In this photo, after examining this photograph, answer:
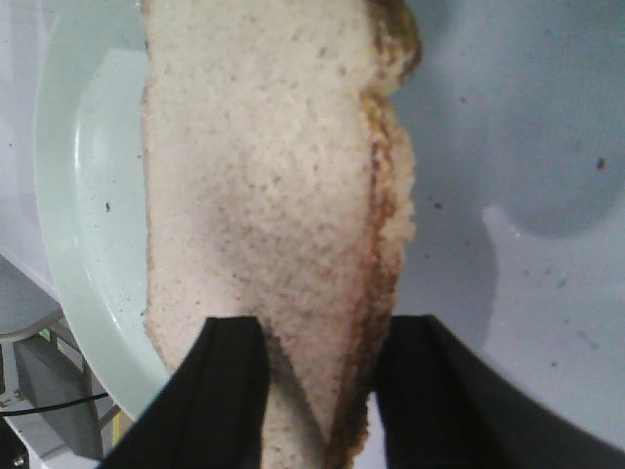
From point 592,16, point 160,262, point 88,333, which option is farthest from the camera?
point 88,333

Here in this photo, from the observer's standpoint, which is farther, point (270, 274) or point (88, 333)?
point (88, 333)

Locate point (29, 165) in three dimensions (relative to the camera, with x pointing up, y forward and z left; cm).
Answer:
(3.7, 31.0, 17.9)

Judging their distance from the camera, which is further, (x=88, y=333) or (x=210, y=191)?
(x=88, y=333)

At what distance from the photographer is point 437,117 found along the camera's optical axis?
12.8 cm

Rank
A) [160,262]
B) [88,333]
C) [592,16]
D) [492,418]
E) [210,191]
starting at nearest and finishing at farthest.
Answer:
[492,418]
[592,16]
[210,191]
[160,262]
[88,333]

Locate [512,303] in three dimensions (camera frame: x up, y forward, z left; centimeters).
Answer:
(-2.0, 12.1, -5.1)

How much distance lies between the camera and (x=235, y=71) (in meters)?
0.121

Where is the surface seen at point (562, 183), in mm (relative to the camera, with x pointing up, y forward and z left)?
(9, 111, -58)

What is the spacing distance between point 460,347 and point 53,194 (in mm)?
224

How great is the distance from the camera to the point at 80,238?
254mm

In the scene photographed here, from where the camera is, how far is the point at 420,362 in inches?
3.96

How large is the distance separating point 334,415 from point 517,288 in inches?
2.14

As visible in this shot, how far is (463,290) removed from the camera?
129mm

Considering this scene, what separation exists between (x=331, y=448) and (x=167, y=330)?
82 millimetres

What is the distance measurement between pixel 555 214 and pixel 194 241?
0.100 meters

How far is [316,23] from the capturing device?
0.331ft

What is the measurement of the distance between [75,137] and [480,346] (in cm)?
21.3

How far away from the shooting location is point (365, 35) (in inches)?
3.67

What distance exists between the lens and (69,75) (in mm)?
227

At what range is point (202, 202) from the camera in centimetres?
14.2

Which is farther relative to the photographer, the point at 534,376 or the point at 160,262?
the point at 160,262

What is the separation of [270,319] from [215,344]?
2.0cm
